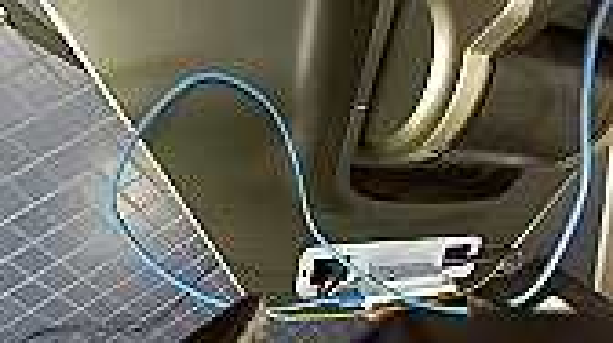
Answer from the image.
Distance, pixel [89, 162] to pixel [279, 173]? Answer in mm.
~399 millimetres
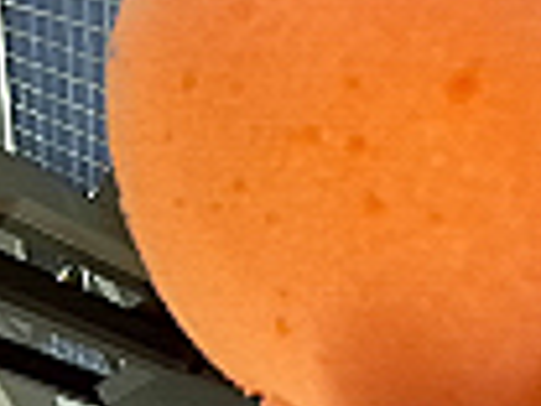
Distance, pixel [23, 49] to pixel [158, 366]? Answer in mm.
~869 millimetres
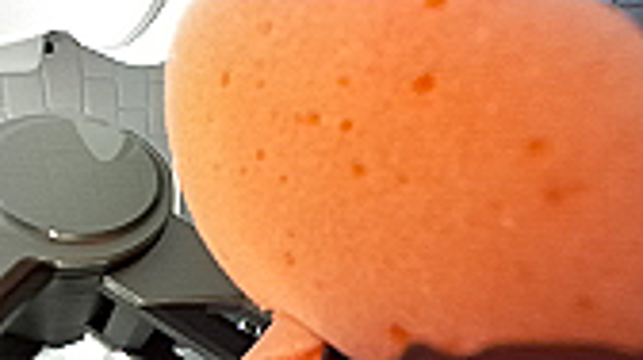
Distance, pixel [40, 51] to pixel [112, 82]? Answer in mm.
~207 millimetres
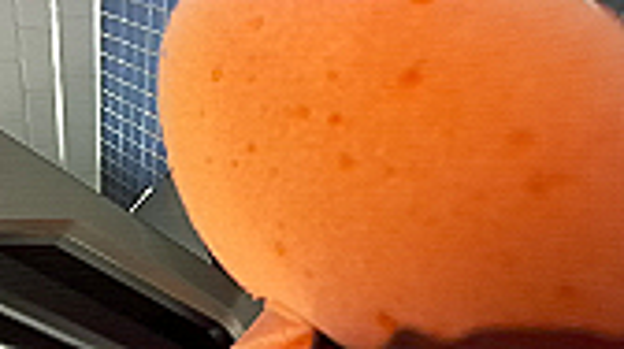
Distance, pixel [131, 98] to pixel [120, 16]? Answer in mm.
~199 millimetres
